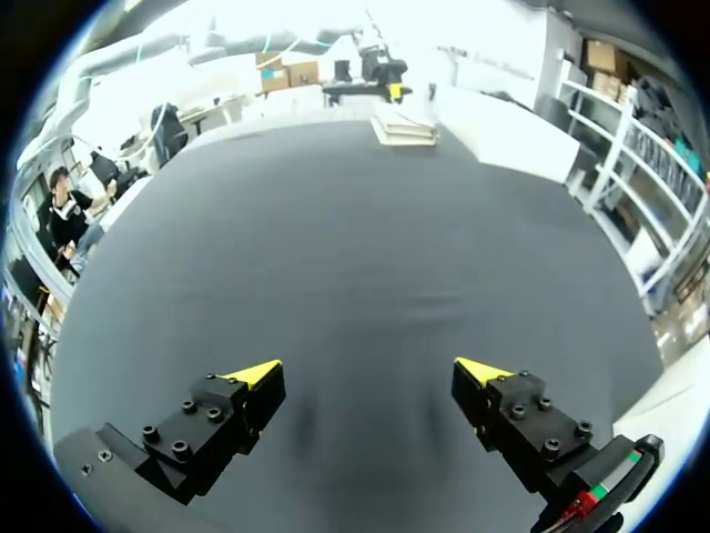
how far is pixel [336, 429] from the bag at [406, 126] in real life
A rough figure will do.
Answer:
57 centimeters
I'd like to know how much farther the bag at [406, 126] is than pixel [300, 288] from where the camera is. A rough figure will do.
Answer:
22 centimeters
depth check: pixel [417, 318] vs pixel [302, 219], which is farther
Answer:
Pixel [302, 219]
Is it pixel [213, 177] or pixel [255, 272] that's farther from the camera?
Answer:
Pixel [213, 177]
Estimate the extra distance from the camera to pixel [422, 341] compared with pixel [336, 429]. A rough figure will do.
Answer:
5 centimeters
